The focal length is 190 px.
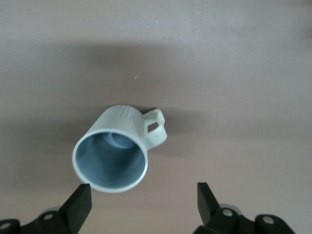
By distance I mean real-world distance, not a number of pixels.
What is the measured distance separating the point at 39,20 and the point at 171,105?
209 millimetres

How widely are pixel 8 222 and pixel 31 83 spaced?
0.229m

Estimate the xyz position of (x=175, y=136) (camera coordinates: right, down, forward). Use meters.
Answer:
(0.030, 0.030, 0.304)

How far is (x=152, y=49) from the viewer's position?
255mm

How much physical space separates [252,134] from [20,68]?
14.22 inches

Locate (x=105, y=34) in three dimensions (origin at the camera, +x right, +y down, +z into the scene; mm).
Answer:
(-68, -110, 248)

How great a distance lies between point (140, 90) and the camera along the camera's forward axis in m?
0.276

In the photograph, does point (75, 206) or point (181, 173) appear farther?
point (181, 173)

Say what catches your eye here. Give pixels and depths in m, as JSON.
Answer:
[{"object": "cup", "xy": [114, 151], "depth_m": 0.296}]

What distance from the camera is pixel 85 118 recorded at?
0.959ft

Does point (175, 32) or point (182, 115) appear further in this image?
point (182, 115)

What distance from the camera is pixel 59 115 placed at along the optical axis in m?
0.290

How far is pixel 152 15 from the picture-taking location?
24.0cm

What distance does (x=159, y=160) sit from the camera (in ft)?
1.049

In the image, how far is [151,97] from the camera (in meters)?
0.280

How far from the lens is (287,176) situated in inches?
13.08

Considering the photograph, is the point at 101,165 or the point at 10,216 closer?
the point at 101,165

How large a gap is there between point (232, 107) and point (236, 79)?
0.043 m
